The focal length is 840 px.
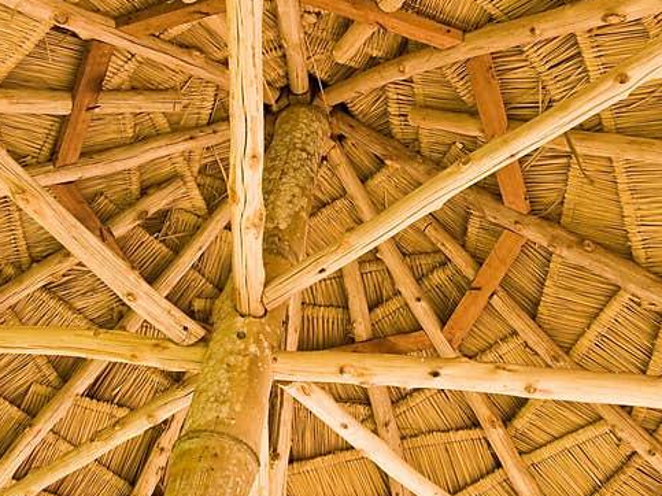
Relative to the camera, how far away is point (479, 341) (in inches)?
233

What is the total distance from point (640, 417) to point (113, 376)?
12.1 feet

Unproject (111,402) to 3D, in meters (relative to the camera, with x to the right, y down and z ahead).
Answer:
(-1.61, 1.14, 6.25)

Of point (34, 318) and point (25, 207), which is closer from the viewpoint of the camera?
point (25, 207)

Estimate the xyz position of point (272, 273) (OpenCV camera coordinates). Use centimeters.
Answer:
(-30, 13, 424)

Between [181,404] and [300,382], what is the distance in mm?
605

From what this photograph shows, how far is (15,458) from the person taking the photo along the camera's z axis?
18.9 ft

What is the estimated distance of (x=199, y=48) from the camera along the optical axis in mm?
5440

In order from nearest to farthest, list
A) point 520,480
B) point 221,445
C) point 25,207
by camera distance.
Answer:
1. point 221,445
2. point 25,207
3. point 520,480

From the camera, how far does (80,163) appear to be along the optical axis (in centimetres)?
533

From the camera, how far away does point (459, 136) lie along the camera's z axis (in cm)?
556

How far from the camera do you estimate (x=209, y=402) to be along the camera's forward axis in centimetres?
327

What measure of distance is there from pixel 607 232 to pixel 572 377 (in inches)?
68.7

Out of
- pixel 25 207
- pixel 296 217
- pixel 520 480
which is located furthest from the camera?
pixel 520 480

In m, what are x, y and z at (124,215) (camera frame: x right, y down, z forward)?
(-1.42, -0.22, 5.83)

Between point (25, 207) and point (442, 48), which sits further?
point (442, 48)

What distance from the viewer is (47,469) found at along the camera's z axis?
4874mm

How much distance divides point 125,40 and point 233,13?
2123 millimetres

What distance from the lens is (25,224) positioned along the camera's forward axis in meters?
5.66

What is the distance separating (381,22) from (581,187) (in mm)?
1574

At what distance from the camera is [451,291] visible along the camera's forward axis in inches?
237

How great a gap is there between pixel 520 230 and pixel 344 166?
1.33 metres

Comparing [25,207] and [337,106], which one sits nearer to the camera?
[25,207]
